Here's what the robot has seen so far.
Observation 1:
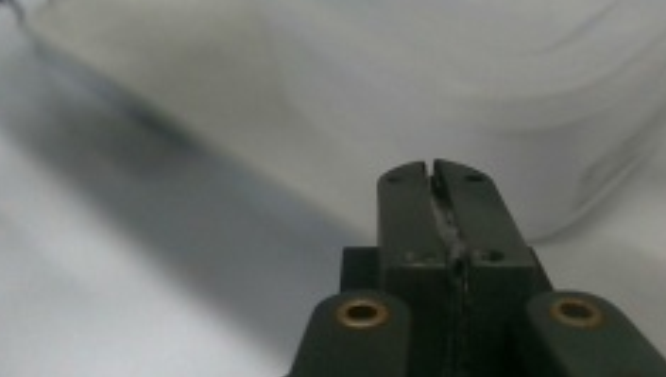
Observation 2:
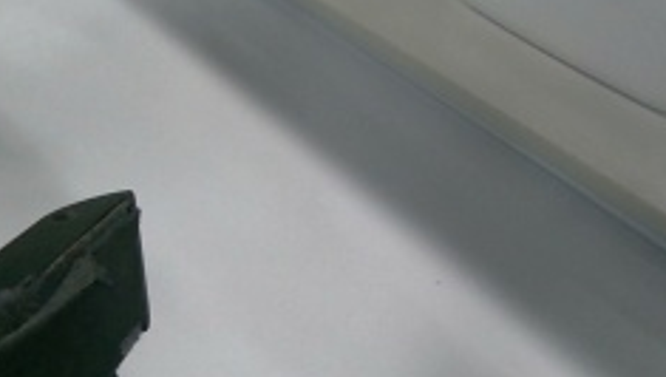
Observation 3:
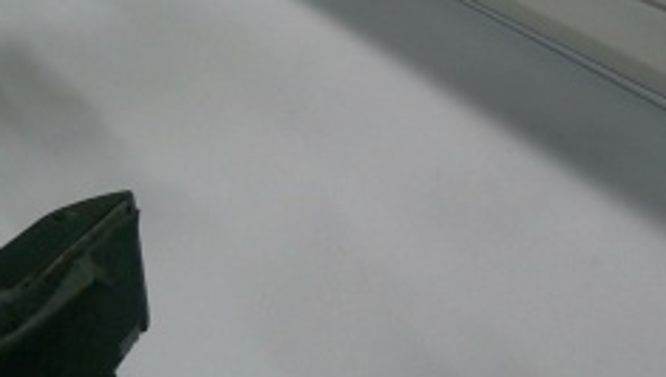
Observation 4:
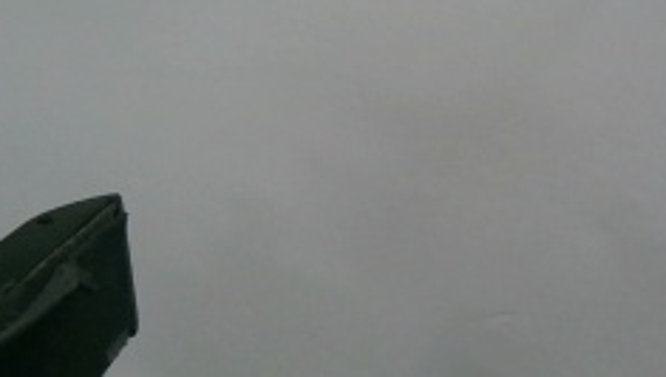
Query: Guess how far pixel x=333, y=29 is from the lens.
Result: 22.1 centimetres.
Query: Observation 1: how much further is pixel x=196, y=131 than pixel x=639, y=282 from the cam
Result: 6.8 centimetres.
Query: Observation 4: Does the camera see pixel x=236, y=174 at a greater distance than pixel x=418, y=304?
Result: Yes.
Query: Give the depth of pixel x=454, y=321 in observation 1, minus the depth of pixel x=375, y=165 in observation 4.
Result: -10.7 centimetres.
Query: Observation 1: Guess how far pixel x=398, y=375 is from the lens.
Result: 6.0 centimetres.
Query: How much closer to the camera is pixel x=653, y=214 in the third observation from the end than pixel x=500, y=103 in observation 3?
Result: 6.6 centimetres.
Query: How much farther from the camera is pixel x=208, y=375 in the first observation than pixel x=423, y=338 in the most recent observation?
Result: 3.1 centimetres.
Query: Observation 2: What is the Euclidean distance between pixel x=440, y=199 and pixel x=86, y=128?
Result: 12.9 centimetres.
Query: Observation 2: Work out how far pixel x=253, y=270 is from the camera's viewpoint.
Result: 18.3 centimetres.
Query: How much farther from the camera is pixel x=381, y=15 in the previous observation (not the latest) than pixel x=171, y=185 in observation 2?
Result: 6.0 centimetres.
